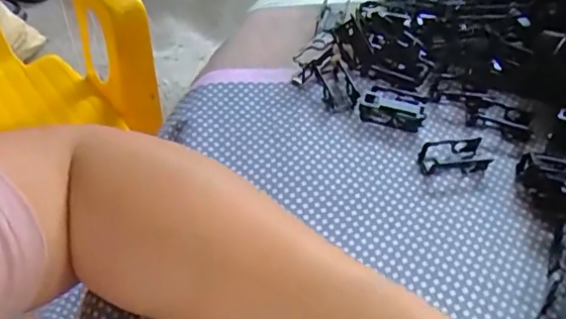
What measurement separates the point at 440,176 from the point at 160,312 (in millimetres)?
179

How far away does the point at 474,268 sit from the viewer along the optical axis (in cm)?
29.3

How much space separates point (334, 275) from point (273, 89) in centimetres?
18.8

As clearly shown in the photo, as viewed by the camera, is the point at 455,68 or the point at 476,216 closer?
the point at 476,216

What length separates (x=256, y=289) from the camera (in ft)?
0.72

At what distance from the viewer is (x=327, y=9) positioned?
0.43m

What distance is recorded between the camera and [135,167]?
0.26m

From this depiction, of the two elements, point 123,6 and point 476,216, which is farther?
point 123,6

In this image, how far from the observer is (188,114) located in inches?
14.22

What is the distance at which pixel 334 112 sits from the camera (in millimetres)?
367

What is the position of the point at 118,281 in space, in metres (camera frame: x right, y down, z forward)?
(-0.071, 0.053, 0.245)

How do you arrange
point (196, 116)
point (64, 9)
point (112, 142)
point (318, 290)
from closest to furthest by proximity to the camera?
point (318, 290) < point (112, 142) < point (196, 116) < point (64, 9)

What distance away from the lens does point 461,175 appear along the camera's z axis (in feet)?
1.10

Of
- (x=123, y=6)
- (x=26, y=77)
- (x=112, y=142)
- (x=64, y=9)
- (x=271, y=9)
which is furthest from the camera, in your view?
(x=64, y=9)

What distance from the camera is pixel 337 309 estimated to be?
0.21m

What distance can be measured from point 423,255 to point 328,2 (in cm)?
22.4

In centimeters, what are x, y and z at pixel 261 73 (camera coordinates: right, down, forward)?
(-1.5, -5.9, 38.9)

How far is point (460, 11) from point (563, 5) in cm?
6.7

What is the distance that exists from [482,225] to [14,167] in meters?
0.24

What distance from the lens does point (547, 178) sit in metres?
0.32

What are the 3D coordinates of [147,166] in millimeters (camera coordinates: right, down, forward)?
(-61, 3, 256)

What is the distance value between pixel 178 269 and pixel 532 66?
10.78 inches

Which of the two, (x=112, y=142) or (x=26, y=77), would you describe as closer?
(x=112, y=142)
